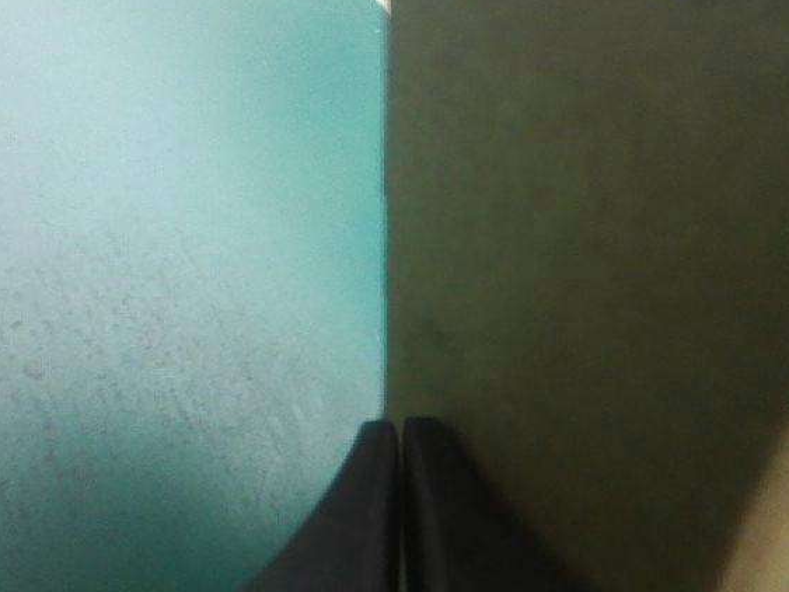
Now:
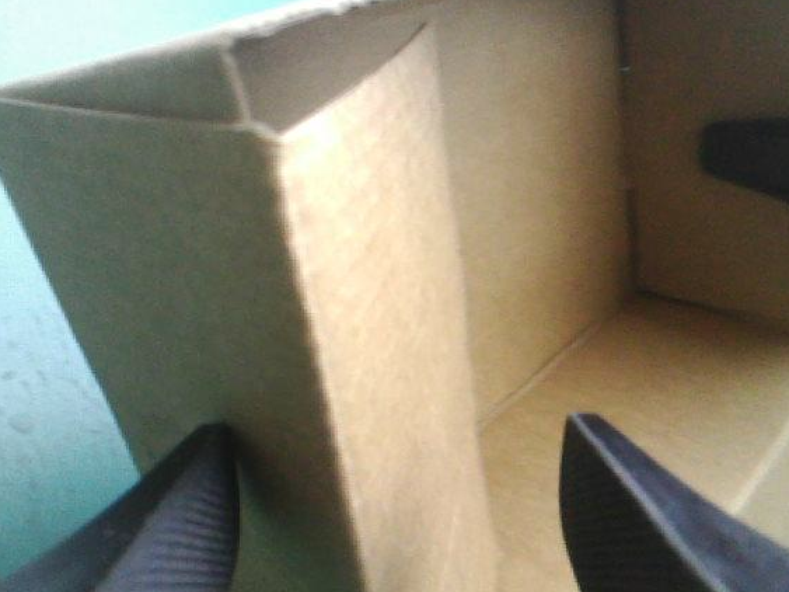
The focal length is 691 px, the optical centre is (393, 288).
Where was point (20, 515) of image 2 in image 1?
[58, 453]
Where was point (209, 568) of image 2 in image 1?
on the gripper
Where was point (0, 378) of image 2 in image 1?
[24, 328]
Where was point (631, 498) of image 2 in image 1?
on the gripper
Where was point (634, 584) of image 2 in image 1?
on the gripper
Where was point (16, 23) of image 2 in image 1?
out of view
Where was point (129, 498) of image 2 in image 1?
on the gripper
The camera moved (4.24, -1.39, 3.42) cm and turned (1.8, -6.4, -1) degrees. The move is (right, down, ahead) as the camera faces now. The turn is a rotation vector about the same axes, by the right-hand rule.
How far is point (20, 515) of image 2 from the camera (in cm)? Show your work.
In image 1: (58, 453)
Lens distortion: small
Corrected for the turn = (58, 453) rotated by (-1.8, 6.4, 1) degrees = (144, 463)
Parallax in x = 144 − 20 = 124 px
Pixels from centre = 144 − 393 = -249 px
Depth = (focal length × move right − pixels from centre × move ahead) / parallax = (691 × 4.24 − (-249) × 3.42) / 124 = (2929.84 − (-851.58)) / 124 = 3781.42 / 124 = 30.5 cm
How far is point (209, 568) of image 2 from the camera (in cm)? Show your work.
In image 1: it moves with the camera, so can't triangulate
Estimated depth ≈ 10.1 cm
